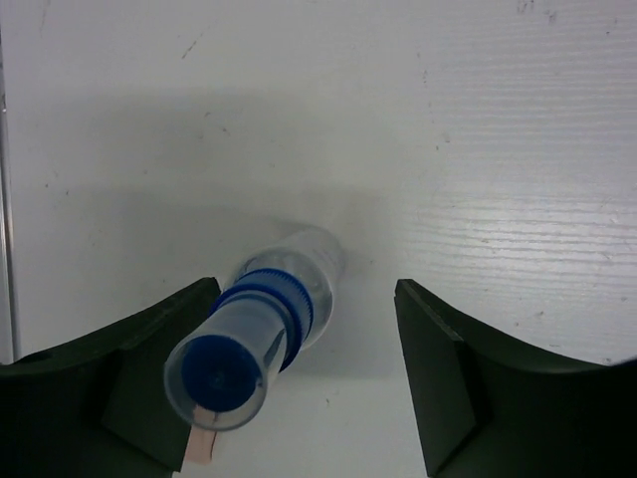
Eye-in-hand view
* **depth reading for pixel <146, 417> (centimetres):** 9.2
* **distance from camera to pixel <541, 118> (centimetres):** 16.7
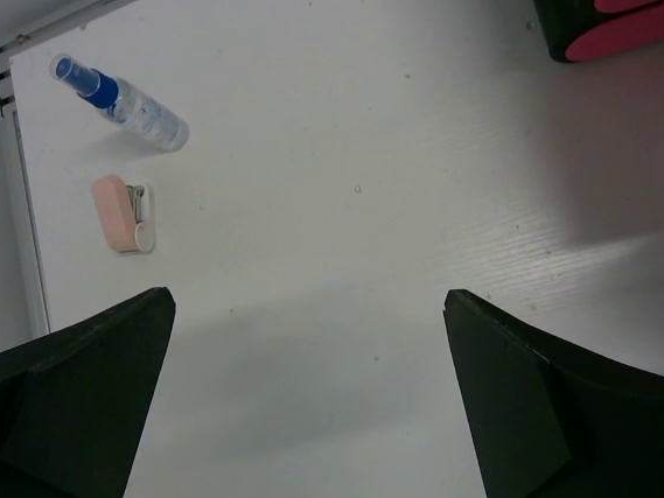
* **depth reading for pixel <107, 63> (centimetres):** 42.4
* **distance from camera to pixel <20, 448> (centimetres):** 7.5
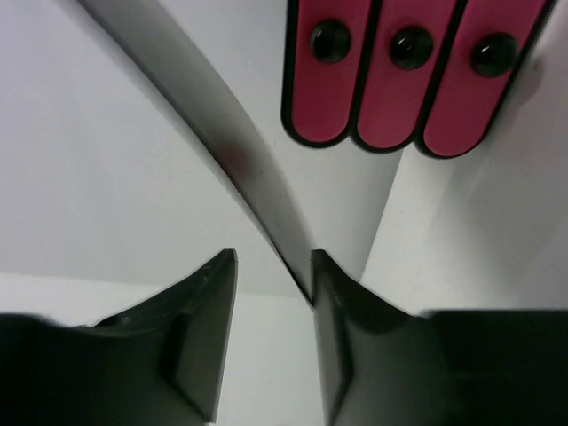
* **depth reading for pixel <4, 177> (centimetres):** 68.5
* **distance from camera to pixel <73, 31> (centimetres):** 49.8
